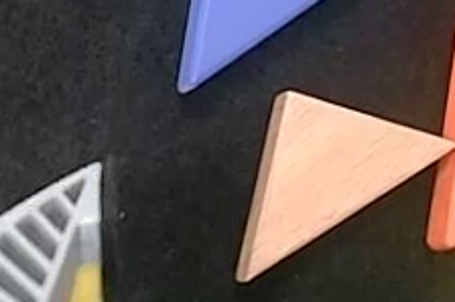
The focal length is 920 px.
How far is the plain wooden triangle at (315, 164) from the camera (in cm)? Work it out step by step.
Real size ≈ 2.5 cm
Opposite edges: (274, 100), (348, 216)
Size in the image = √((348 - 274)² + (216 - 100)²) = 138 px
Depth = focal length × real size / size in the image = 920 × 2.5 / 138 = 16.7 cm
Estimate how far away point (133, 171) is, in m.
0.164
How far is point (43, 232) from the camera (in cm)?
12.3
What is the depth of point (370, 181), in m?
0.172
